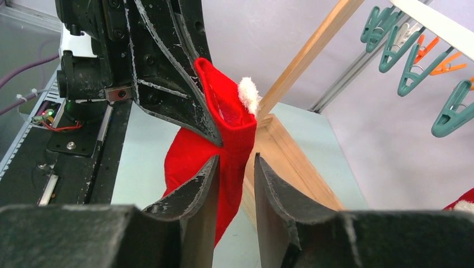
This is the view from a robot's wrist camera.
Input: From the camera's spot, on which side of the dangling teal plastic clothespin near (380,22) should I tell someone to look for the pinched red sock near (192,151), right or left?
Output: Left.
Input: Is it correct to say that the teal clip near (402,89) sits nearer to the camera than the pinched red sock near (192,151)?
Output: No.
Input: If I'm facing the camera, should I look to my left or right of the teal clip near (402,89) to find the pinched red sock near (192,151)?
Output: Right.
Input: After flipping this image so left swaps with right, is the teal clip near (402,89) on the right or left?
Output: Left.
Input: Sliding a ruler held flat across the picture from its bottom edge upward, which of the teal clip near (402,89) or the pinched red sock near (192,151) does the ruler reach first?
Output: The pinched red sock.
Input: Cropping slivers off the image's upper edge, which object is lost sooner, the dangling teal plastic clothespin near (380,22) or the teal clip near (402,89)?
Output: The dangling teal plastic clothespin.
